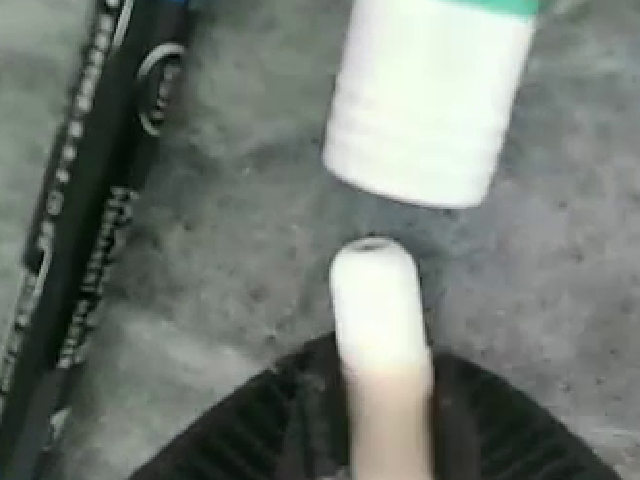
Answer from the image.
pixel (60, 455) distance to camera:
5.0 inches
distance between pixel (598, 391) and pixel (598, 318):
0.4 inches
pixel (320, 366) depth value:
4.5 inches
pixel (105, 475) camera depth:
5.0 inches
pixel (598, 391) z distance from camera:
4.7 inches
